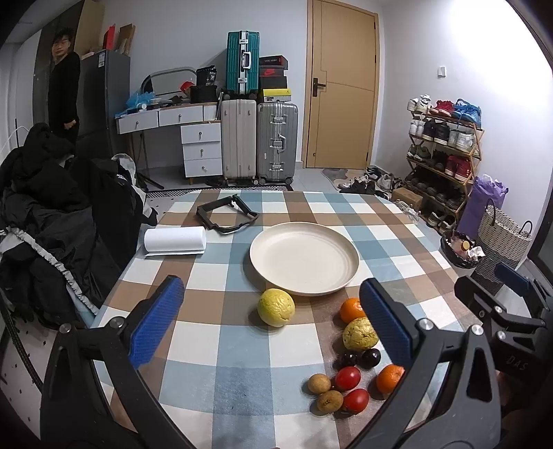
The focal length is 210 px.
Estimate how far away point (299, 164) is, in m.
2.783
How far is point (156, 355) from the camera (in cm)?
24.3
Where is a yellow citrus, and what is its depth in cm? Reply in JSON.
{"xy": [276, 307], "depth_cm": 29.7}
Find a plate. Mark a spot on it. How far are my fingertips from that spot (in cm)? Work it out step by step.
Where the fingertips would meet: at (270, 272), depth: about 13.1 cm
Plate: at (304, 263), depth: about 45.4 cm
Forward = object depth - fingertip depth = 45.4 - 13.1 = 32.3 cm
Right of the fingertips: about 7.4 cm
Down from the fingertips: about 6.7 cm
Straight-line distance = sqrt(forward^2 + right^2 + down^2) = sqrt(32.3^2 + 7.4^2 + 6.7^2) = 33.8 cm
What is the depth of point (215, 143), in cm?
190.7
